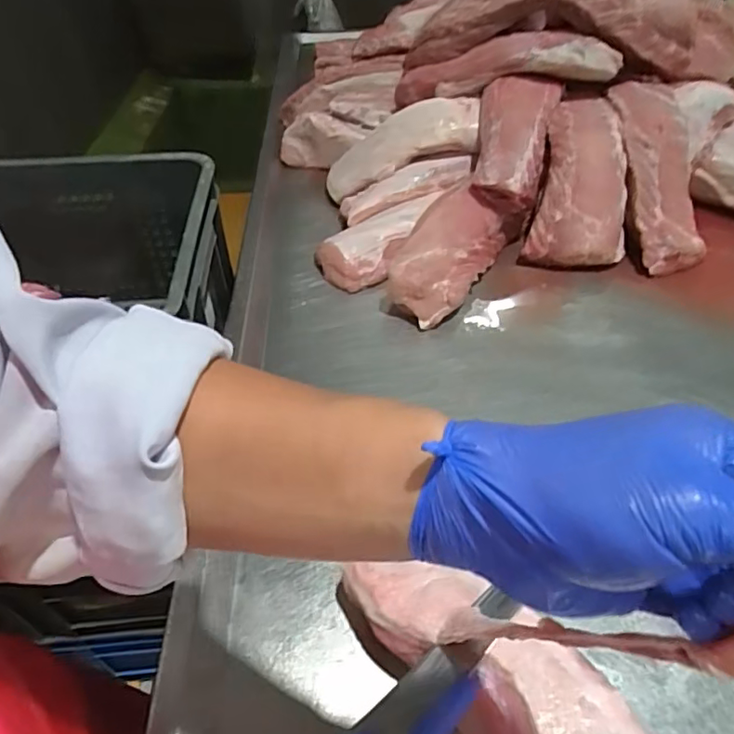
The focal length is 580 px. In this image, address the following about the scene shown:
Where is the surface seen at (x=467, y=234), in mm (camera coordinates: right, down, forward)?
(152, -200, 871)

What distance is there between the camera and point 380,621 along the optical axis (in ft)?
1.518

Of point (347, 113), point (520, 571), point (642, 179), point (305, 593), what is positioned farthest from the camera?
point (347, 113)

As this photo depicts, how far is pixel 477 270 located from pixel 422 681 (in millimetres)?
591

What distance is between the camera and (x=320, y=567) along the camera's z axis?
1.798ft

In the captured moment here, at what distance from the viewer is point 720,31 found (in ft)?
3.320

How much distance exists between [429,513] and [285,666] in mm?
351

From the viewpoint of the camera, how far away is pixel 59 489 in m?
0.247

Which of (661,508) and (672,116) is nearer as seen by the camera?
(661,508)

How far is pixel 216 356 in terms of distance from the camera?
0.258 metres

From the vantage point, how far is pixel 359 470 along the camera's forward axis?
8.72 inches

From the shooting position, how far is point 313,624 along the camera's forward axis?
51.2cm

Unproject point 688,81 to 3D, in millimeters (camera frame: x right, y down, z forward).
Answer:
(577, -514, 1037)

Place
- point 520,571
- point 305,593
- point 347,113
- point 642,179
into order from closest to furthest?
point 520,571
point 305,593
point 642,179
point 347,113

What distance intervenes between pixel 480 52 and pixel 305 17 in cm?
144.1

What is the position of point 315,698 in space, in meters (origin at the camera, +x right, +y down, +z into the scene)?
(-0.042, 0.271, 0.472)

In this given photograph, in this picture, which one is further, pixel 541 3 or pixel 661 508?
pixel 541 3

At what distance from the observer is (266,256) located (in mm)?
964

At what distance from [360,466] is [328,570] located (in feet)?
1.188

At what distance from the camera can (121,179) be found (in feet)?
2.588

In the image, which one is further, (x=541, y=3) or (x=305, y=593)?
(x=541, y=3)

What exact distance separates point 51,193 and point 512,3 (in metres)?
0.780

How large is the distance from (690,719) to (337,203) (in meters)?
0.872
